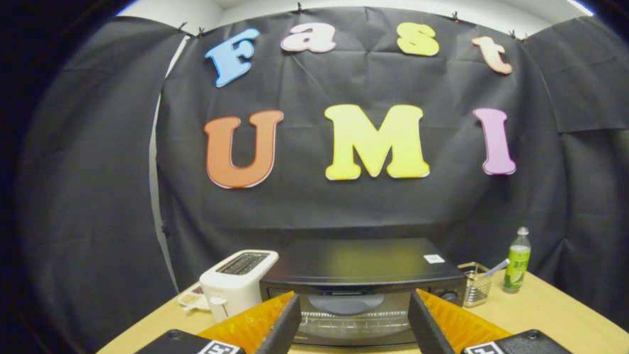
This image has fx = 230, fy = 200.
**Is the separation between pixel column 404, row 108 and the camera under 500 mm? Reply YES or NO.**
NO

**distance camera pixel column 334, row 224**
67.8 cm

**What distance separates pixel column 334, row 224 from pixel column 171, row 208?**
64.7 cm

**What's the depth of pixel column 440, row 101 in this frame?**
71.5 cm

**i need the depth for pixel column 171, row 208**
76.7 cm

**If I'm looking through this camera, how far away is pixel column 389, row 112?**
73.0 cm

